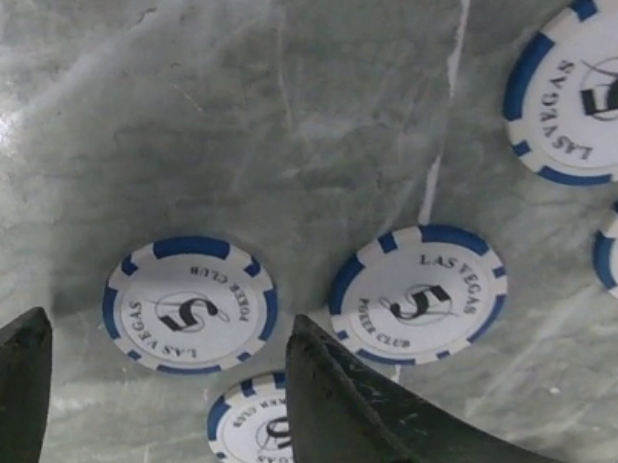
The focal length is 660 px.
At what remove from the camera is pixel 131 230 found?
0.452 ft

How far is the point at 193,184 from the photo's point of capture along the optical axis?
0.134 m

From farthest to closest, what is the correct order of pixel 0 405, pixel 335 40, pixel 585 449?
pixel 585 449
pixel 335 40
pixel 0 405

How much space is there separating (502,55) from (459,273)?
4.9 cm

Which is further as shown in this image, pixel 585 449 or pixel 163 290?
pixel 585 449

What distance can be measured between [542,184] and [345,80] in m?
0.049

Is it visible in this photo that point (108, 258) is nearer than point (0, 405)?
No

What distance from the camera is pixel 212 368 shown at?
0.534 ft

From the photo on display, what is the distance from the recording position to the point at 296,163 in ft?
0.442

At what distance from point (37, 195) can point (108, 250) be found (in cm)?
2.0

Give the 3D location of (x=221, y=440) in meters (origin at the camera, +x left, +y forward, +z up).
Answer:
(0.024, 0.178, -0.057)

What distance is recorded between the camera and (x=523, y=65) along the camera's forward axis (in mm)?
128

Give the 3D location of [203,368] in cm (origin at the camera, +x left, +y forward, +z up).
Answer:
(2.6, 16.2, -3.4)

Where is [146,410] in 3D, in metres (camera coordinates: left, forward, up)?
(0.043, 0.170, -0.047)

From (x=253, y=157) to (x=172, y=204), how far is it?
0.78 inches

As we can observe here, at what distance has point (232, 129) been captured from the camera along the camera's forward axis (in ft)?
0.420

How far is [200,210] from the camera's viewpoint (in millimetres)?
137

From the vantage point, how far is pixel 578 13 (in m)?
0.124

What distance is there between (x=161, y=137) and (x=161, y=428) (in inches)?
3.46

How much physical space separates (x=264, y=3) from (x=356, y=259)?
59 millimetres

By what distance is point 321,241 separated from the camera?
0.482 ft

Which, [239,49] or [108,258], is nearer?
[239,49]

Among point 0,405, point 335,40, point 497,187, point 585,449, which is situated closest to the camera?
point 0,405
